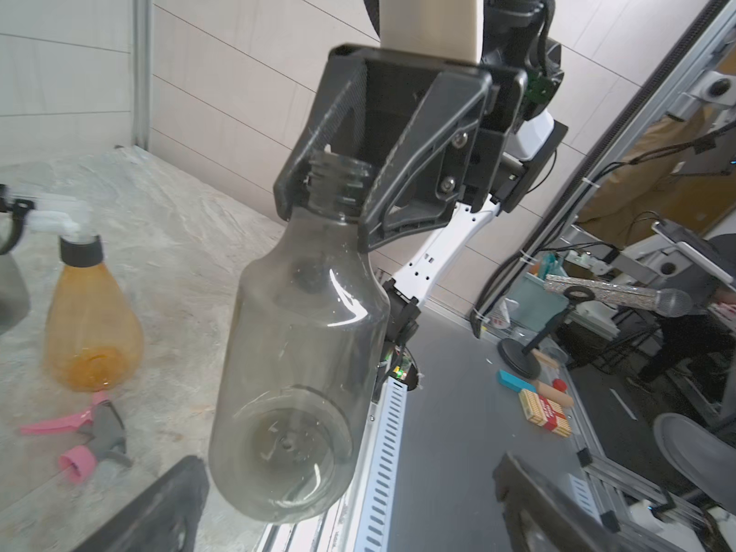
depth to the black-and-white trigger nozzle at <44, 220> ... 249 mm
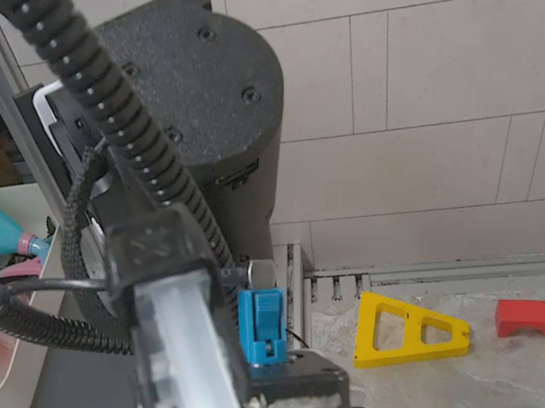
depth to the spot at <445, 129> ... 664 mm
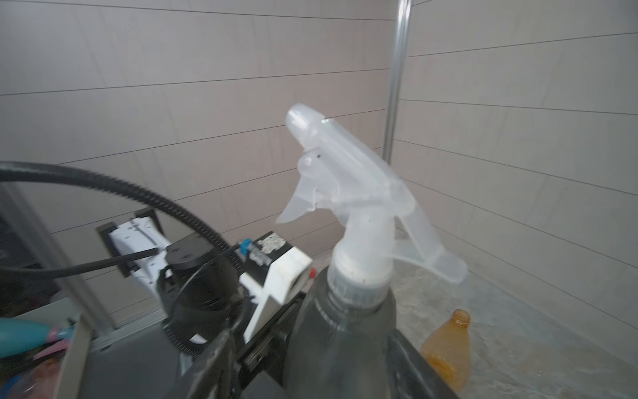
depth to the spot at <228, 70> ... 539 mm
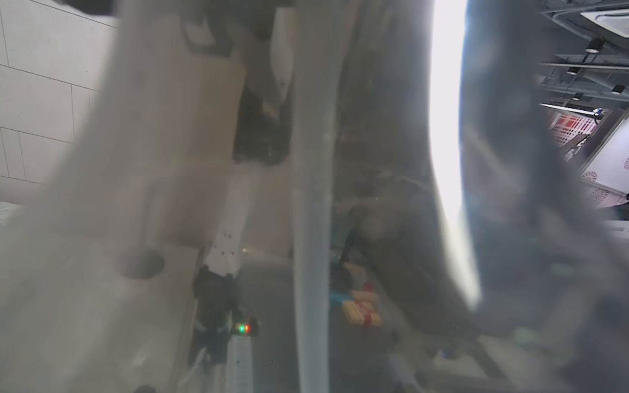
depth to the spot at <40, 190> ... 604 mm
